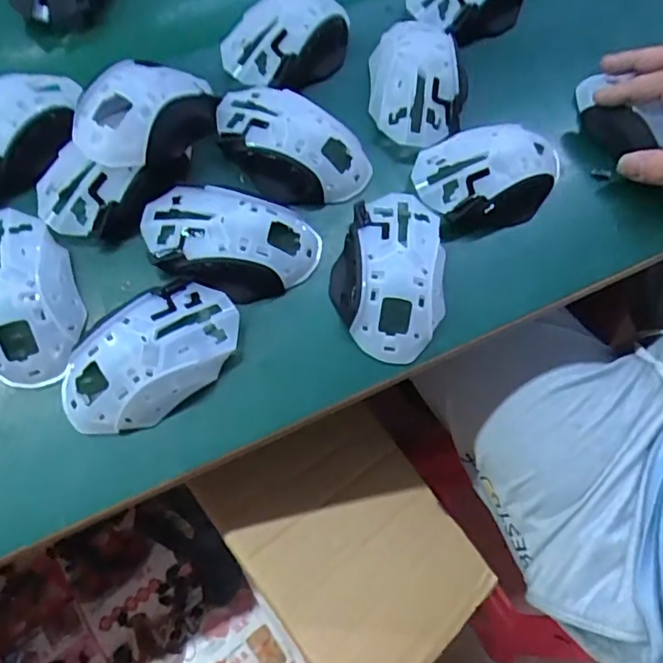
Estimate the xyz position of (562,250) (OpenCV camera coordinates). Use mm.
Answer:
(170, -59, 410)

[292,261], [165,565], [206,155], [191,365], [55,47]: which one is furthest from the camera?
[165,565]

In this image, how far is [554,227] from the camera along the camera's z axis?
41.4cm

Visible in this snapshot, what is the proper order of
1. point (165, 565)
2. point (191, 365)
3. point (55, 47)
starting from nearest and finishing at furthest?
point (191, 365)
point (55, 47)
point (165, 565)

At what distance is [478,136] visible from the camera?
40.0cm

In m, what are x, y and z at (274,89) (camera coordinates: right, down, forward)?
(-0.043, -0.180, 0.415)

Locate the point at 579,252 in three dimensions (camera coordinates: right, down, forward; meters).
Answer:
(0.182, -0.058, 0.409)

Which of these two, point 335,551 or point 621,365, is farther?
point 621,365

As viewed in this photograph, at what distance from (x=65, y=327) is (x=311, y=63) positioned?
0.28 metres

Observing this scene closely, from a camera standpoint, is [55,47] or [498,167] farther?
[55,47]

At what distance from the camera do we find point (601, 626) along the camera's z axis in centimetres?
42.2

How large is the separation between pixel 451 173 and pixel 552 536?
0.30 meters

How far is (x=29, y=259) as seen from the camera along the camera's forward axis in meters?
0.35

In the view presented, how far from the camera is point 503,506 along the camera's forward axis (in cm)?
49.2

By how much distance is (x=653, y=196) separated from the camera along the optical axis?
1.363 ft

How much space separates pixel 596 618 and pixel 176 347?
37.5cm

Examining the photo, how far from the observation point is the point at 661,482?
1.376 ft

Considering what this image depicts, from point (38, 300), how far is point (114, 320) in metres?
0.05

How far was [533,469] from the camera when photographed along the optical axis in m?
0.45

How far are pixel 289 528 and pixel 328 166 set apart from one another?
0.879 feet

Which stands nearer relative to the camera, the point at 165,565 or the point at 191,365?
the point at 191,365

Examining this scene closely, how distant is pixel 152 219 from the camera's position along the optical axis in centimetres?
37.9

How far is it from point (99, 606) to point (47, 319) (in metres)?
0.32
